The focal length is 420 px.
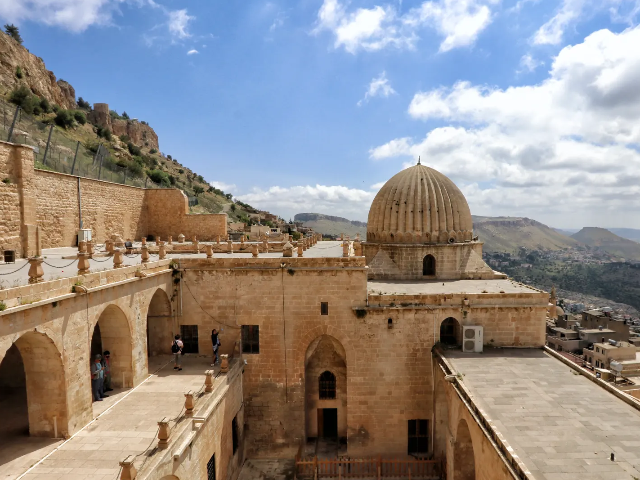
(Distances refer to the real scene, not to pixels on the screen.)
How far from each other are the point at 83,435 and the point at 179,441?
242cm

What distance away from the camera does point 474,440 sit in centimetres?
1055

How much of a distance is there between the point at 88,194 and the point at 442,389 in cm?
1829

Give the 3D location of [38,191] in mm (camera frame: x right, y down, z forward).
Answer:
(-10945, -1841, 17594)

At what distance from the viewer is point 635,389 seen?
18599 mm

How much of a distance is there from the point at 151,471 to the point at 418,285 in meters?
13.2

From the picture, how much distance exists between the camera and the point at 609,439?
29.7 feet

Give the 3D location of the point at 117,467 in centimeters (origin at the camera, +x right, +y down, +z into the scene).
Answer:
(-429, 488, 921)

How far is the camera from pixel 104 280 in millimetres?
12104

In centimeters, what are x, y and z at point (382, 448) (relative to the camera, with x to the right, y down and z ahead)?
(250, 820, 1603)

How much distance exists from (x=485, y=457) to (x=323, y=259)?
872 cm

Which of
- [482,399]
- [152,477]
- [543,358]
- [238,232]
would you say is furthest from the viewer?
[238,232]

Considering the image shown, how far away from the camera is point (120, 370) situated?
13487 mm

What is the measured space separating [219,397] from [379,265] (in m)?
10.6

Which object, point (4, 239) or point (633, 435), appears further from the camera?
point (4, 239)

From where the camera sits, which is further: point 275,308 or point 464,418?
point 275,308

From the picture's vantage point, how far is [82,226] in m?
20.4

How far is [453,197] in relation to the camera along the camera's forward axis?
21.4 meters

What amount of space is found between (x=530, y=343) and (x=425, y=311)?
15.0 feet

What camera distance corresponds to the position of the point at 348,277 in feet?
52.6

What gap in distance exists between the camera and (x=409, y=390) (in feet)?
52.4

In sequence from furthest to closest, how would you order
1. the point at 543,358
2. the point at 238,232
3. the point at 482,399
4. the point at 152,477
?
the point at 238,232 > the point at 543,358 > the point at 482,399 > the point at 152,477

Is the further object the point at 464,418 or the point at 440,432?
the point at 440,432
